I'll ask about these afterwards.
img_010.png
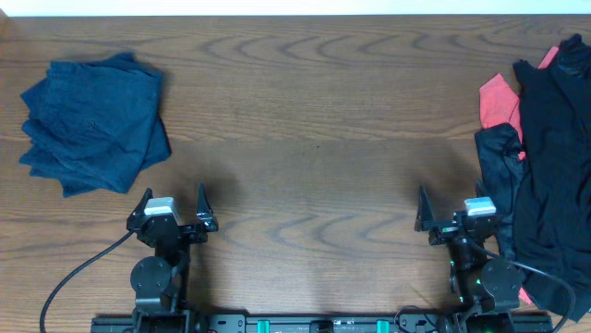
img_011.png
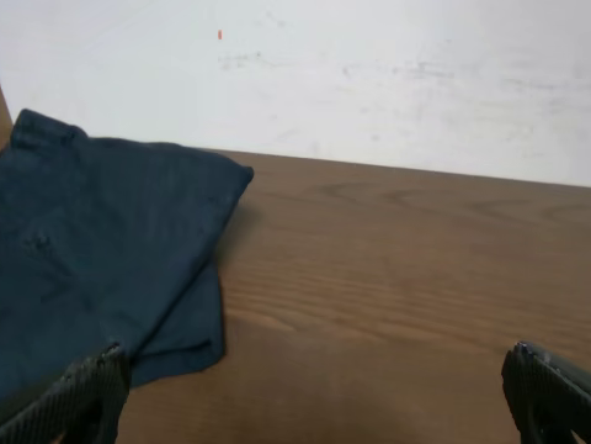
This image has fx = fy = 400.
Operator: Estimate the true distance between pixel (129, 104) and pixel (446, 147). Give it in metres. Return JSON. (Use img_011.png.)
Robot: {"result_m": 0.484}
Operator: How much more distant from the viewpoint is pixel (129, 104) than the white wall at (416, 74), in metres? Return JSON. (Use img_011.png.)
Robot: {"result_m": 0.087}
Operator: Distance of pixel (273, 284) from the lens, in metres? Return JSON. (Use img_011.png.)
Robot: {"result_m": 0.371}
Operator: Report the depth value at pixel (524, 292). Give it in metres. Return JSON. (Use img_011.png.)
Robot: {"result_m": 0.368}
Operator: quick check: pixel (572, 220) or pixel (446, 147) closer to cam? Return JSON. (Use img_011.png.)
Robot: {"result": "pixel (572, 220)"}
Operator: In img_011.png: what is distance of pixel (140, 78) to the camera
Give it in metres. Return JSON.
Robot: {"result_m": 0.604}
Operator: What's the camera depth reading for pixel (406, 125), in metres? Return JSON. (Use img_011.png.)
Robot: {"result_m": 0.574}
